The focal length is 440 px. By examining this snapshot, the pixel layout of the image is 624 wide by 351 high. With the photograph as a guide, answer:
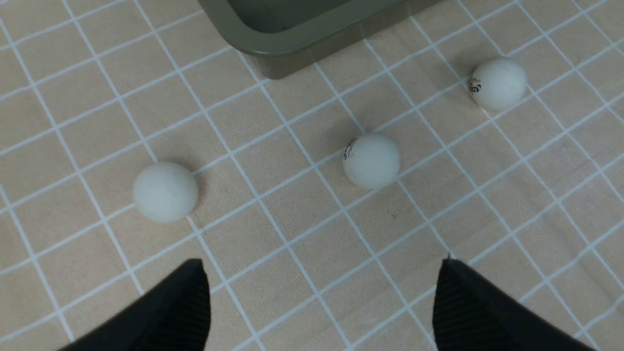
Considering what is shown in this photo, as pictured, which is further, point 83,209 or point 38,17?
point 38,17

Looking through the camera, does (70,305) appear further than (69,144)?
No

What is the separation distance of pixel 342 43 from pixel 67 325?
0.880 feet

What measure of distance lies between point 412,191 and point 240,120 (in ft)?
0.454

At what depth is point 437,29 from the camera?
37.3 centimetres

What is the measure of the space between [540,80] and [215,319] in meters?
0.316

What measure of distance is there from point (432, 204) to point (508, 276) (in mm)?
72

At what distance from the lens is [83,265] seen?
11.25 inches

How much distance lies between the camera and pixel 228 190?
1.020 feet

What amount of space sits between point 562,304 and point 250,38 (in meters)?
0.275

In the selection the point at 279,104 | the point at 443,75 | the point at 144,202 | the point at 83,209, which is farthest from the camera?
the point at 443,75

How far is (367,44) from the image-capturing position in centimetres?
36.2

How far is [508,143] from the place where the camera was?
0.345m

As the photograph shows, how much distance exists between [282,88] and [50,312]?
21.7 centimetres

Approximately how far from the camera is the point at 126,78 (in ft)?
1.085

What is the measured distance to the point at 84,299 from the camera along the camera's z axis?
0.279 meters

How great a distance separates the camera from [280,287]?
0.293m

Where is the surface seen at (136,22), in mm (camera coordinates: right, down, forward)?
(-139, -125, 347)

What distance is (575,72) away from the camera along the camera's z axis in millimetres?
373

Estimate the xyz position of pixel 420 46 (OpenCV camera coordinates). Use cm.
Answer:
(8.9, -11.2, 36.6)

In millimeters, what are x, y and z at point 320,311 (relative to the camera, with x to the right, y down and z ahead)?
(4, 86, 291)

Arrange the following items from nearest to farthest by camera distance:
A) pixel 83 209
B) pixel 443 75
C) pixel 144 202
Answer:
1. pixel 144 202
2. pixel 83 209
3. pixel 443 75

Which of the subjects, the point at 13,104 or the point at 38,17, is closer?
the point at 13,104
